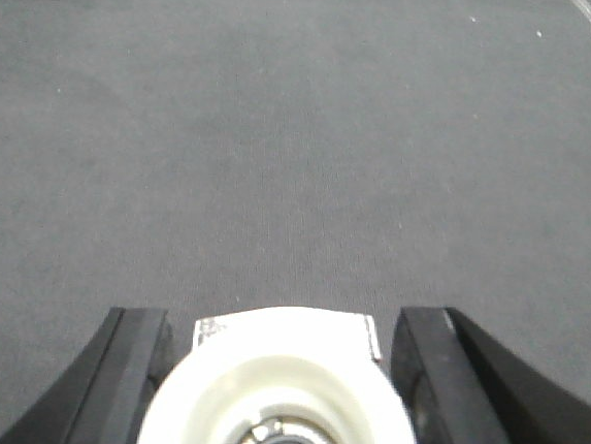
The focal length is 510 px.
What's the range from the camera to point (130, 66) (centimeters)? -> about 59.6 cm
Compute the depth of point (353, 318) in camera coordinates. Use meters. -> about 0.112 m
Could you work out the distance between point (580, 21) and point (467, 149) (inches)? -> about 15.6 in
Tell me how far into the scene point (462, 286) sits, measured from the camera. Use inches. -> about 16.6 in
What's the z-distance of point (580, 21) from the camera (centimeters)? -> about 76.3 cm
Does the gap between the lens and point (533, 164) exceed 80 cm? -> no
